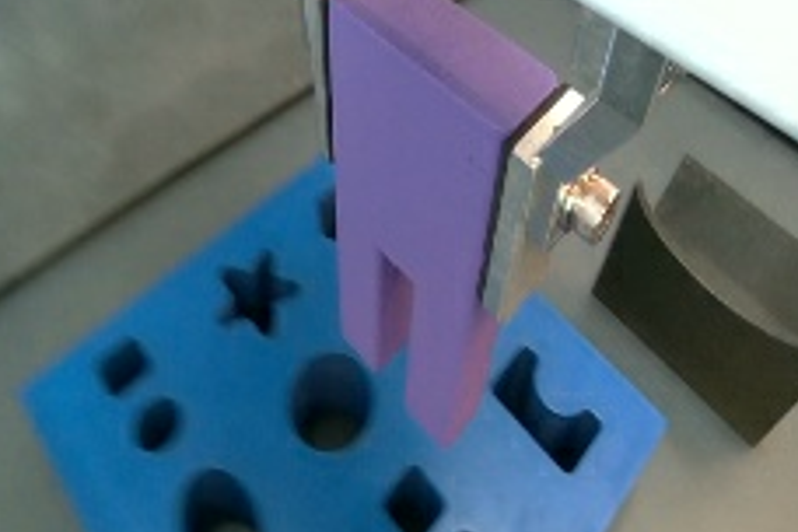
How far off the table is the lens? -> approx. 11.2 inches
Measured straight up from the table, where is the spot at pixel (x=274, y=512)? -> approx. 1.9 inches
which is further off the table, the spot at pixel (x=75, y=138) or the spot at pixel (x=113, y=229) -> the spot at pixel (x=75, y=138)
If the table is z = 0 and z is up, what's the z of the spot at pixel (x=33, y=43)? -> approx. 3.0 inches
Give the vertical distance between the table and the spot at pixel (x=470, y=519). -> approx. 1.9 inches
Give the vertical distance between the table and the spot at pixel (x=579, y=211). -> approx. 8.0 inches
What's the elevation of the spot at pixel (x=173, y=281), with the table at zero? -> approx. 1.9 inches
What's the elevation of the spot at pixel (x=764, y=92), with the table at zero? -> approx. 9.7 inches
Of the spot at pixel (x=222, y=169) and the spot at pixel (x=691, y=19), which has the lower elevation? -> the spot at pixel (x=222, y=169)
